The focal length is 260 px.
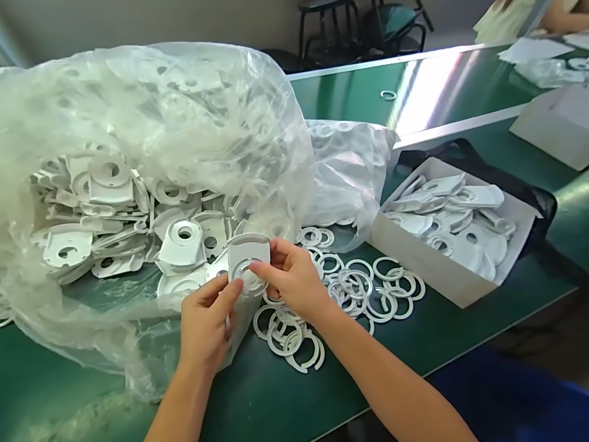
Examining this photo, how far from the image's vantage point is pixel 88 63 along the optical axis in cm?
49.0

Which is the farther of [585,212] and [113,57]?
[585,212]

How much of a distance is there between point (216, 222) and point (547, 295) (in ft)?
2.01

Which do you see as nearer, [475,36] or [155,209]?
[155,209]

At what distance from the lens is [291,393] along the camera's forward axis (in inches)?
14.08

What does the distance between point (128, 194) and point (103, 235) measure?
108 mm

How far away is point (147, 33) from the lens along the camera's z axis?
174.6cm

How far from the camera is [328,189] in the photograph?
47.8 cm

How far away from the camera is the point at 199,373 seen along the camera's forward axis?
30.5cm

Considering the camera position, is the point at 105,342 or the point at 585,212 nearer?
the point at 105,342

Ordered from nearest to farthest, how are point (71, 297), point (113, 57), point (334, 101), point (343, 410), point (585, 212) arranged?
point (343, 410) < point (71, 297) < point (113, 57) < point (585, 212) < point (334, 101)

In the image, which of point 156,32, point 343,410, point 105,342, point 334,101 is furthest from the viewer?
point 334,101

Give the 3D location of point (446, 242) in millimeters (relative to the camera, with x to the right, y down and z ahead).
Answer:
(249, 35, 429)

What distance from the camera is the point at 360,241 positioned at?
1.603 ft

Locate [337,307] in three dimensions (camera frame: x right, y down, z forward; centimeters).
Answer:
(5.5, 11.1, 33.9)

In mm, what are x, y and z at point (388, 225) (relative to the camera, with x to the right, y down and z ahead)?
(158, 7, 443)

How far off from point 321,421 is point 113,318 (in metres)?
0.31

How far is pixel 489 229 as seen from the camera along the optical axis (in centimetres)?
47.0

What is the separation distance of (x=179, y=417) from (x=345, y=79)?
265.7cm

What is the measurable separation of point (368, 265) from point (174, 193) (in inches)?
15.18

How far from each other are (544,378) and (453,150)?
841mm

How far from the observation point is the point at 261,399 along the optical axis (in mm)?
354

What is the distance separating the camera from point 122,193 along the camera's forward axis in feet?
1.44
